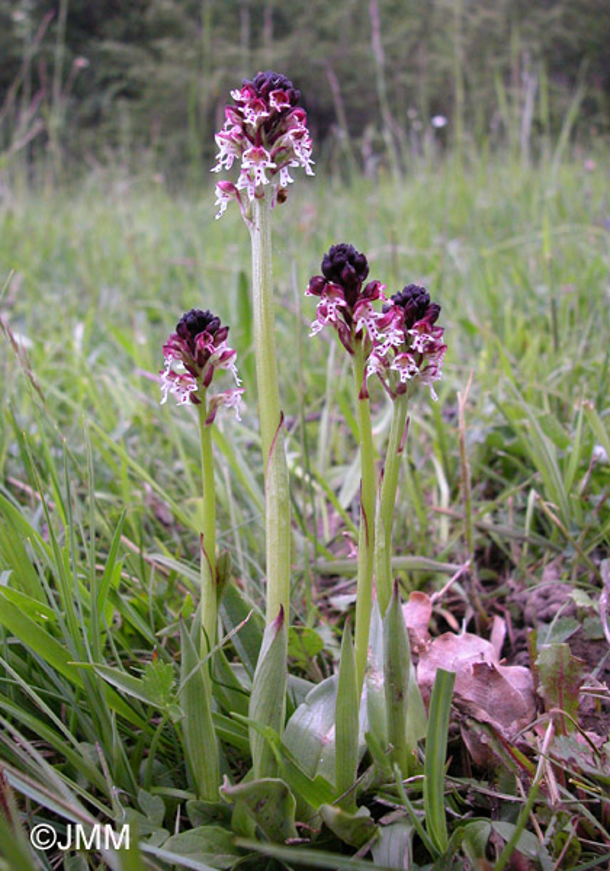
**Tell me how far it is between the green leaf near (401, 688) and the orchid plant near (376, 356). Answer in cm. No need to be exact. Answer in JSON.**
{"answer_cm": 8}

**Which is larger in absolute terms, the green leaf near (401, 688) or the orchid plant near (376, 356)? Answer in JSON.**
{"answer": "orchid plant"}

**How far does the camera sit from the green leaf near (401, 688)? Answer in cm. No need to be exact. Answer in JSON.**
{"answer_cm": 23}

